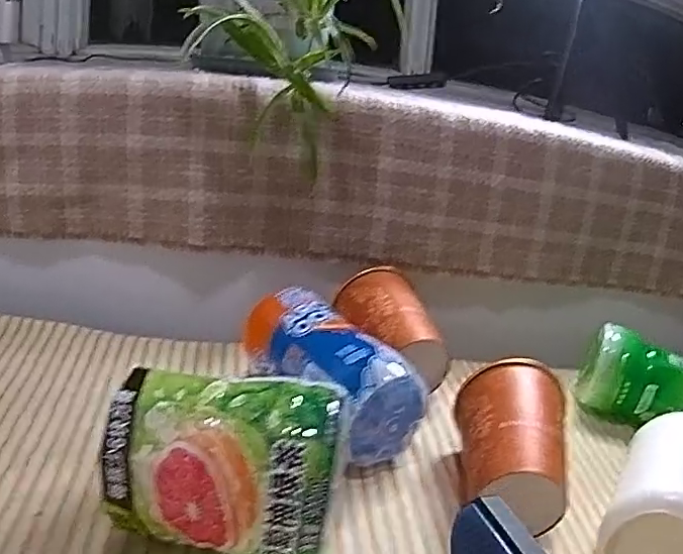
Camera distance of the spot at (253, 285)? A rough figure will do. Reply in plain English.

That's 0.50m.

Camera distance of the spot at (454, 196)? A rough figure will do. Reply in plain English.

That's 0.50m.

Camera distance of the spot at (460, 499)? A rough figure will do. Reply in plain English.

That's 0.34m.

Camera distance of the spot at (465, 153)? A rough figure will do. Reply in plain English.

That's 0.49m.

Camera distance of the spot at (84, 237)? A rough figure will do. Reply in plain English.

That's 0.46m.

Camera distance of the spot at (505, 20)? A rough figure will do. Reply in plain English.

That's 1.21m.

